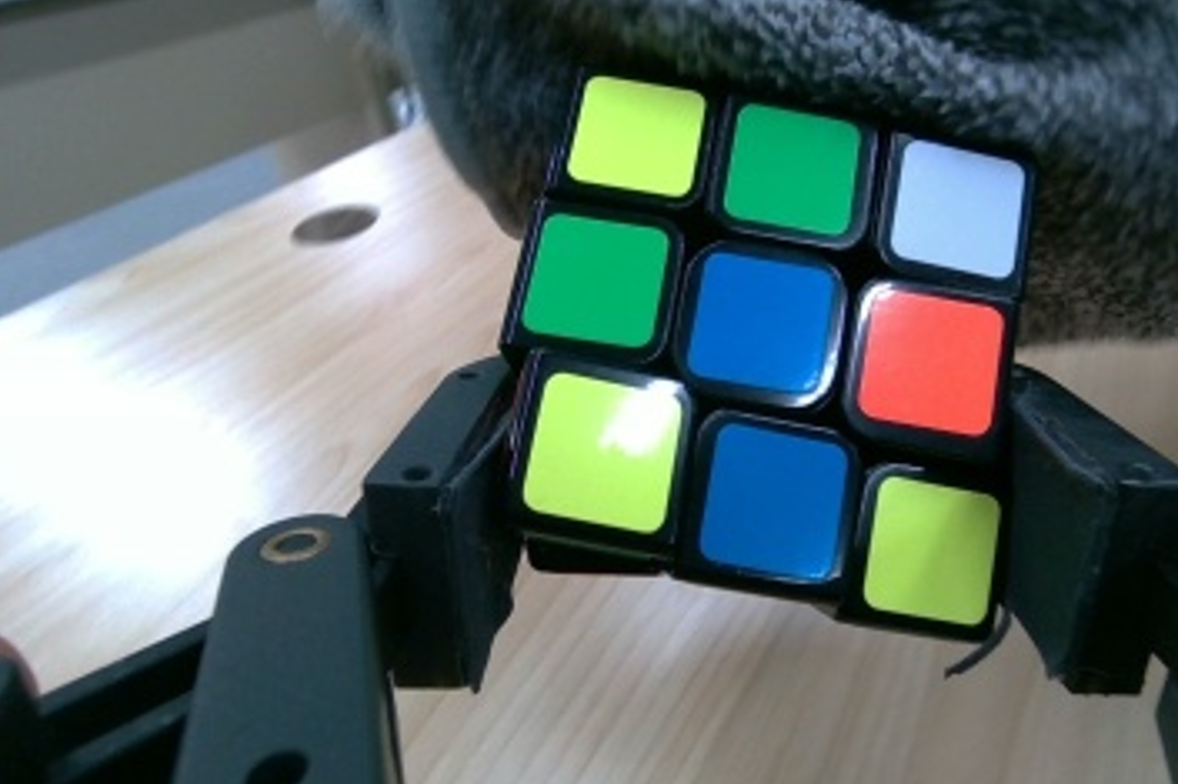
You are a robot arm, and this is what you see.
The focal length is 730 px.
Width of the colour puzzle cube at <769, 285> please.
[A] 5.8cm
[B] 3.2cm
A

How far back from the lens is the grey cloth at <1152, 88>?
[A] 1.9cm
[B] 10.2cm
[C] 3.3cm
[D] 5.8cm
B

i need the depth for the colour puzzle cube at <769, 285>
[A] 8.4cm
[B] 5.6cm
A

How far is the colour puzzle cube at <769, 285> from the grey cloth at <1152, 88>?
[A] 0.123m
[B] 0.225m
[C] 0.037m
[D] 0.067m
D

